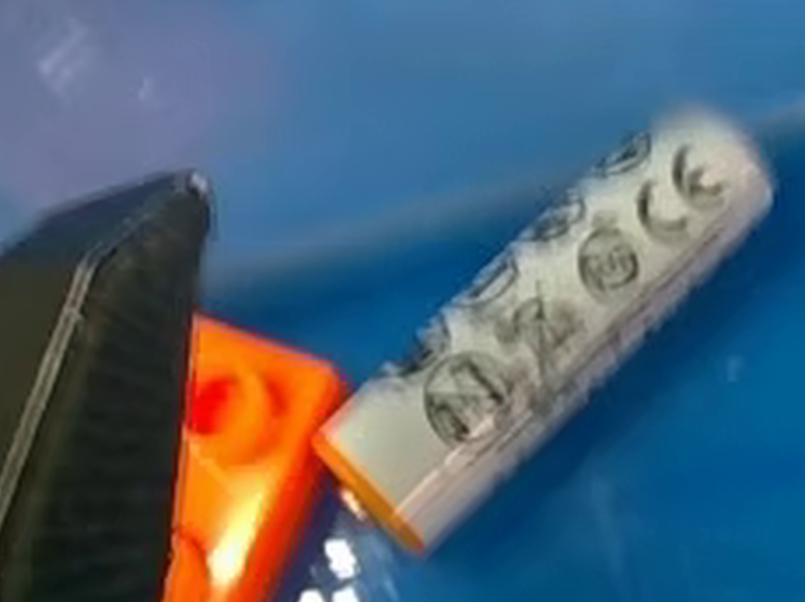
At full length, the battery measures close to 5 cm.
